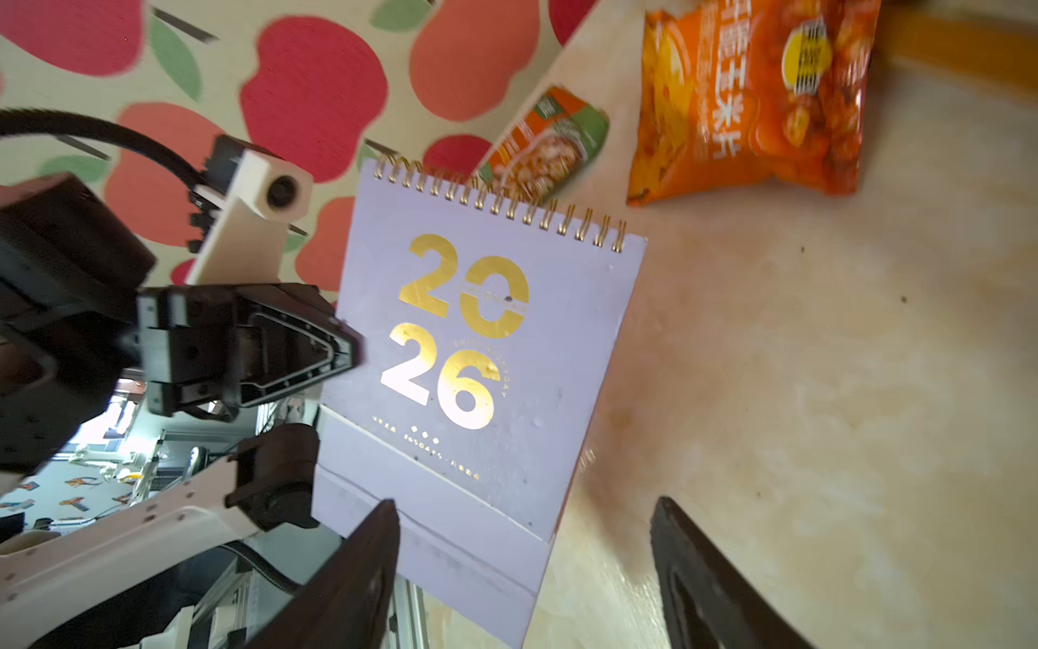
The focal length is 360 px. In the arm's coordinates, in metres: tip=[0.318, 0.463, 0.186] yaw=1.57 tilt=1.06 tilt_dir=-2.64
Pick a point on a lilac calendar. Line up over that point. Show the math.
Lilac calendar: at (506, 336)
Going straight down, the gripper lands at: (712, 501)
Error right in the picture ≈ -0.032 m
Error up in the picture ≈ 0.063 m
Picture right, in the arm's axes = (cos(yaw), sin(yaw)) = (cos(1.57), sin(1.57)) = (0.001, 1.000)
Picture up, in the arm's axes = (-sin(yaw), cos(yaw)) = (-1.000, 0.001)
Move = error right × picture right + error up × picture up = -0.032 × (0.001, 1.000) + 0.063 × (-1.000, 0.001) = (-0.063, -0.032) m
New position = tip + move = (0.318, 0.463) + (-0.063, -0.032) = (0.255, 0.431) m
Length of the move = √((-0.063)² + (-0.032)²) = 0.071 m
Lined up to begin with (within 0.02 m)? 0.071 ≥ 0.02, so no
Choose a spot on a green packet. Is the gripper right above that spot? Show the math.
Green packet: at (547, 147)
Going straight down, the gripper lands at: (712, 501)
Error right in the picture ≈ -0.097 m
Error up in the picture ≈ 0.308 m
Picture right, in the arm's axes = (cos(yaw), sin(yaw)) = (cos(1.57), sin(1.57)) = (0.001, 1.000)
Picture up, in the arm's axes = (-sin(yaw), cos(yaw)) = (-1.000, 0.001)
Move = error right × picture right + error up × picture up = -0.097 × (0.001, 1.000) + 0.308 × (-1.000, 0.001) = (-0.308, -0.097) m
New position = tip + move = (0.318, 0.463) + (-0.308, -0.097) = (0.010, 0.366) m
Length of the move = √((-0.308)² + (-0.097)²) = 0.323 m
Lined up (within 0.02 m)? 0.323 ≥ 0.02, so no
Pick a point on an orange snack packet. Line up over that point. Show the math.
Orange snack packet: at (747, 95)
Going straight down, the gripper lands at: (712, 501)
Error right in the picture ≈ 0.072 m
Error up in the picture ≈ 0.202 m
Picture right, in the arm's axes = (cos(yaw), sin(yaw)) = (cos(1.57), sin(1.57)) = (0.001, 1.000)
Picture up, in the arm's axes = (-sin(yaw), cos(yaw)) = (-1.000, 0.001)
Move = error right × picture right + error up × picture up = 0.072 × (0.001, 1.000) + 0.202 × (-1.000, 0.001) = (-0.202, 0.072) m
New position = tip + move = (0.318, 0.463) + (-0.202, 0.072) = (0.116, 0.535) m
Length of the move = √((-0.202)² + 0.072²) = 0.214 m
Lined up to begin with (within 0.02 m)? 0.214 ≥ 0.02, so no
